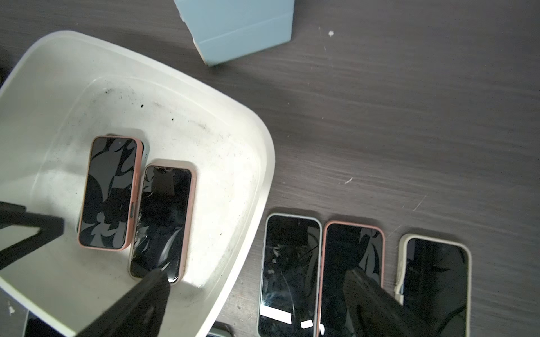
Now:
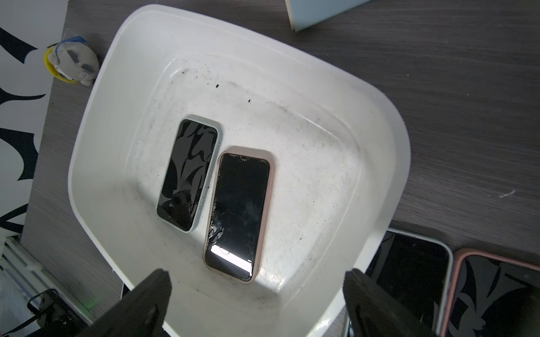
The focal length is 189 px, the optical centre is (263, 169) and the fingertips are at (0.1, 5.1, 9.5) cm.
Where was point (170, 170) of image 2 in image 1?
[91, 187]
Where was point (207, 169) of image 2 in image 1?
[132, 182]
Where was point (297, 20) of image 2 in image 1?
[208, 59]
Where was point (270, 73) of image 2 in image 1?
[186, 98]
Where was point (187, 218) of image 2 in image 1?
[111, 232]
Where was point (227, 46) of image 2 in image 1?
[147, 74]
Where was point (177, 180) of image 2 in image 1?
[102, 197]
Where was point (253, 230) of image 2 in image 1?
[178, 233]
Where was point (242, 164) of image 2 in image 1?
[166, 174]
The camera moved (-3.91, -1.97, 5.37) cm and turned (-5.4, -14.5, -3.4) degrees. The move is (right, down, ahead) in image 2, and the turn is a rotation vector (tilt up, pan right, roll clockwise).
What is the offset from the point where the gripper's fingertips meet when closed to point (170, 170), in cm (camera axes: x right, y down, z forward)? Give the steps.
Match in image 1: (91, 187)
Lens distortion: small, but non-square pixels can throw off triangulation
Estimated depth ~ 28.6 cm
Right of the camera ~ -13.9 cm
Down from the camera ~ 0.2 cm
Offset = (right, down, depth) - fingertips = (-13.9, 0.2, 28.6) - (0.1, 5.1, 9.5) = (-14.0, -4.9, 19.1) cm
Is that point where the fingertips would close? no
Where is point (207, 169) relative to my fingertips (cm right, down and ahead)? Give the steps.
Match in image 1: (132, 182)
Lens distortion: small
Corrected for the turn = (132, 182) rotated by (5.4, 14.5, 3.4) degrees = (193, 158)
Parallax in x = 193 - 207 = -14 px
Pixels from centre = 193 - 263 = -70 px
Depth = (focal length * move right - pixels from centre * move ahead) / parallax = (189 * (-3.91) - (-70) * 5.37) / (-14) = (-738.99 - (-375.9)) / (-14) = -363.09 / (-14) = 25.9 cm
Right of the camera = (x - centre x) * depth / focal length = (207 - 263) * 25.9 / 189 = -7.7 cm
Down from the camera = (y - centre y) * depth / focal length = (169 - 169) * 25.9 / 189 = 0.0 cm
Offset = (right, down, depth) - fingertips = (-7.7, 0.0, 25.9) - (0.1, 5.1, 9.5) = (-7.8, -5.1, 16.4) cm
Is that point where the fingertips would close? no
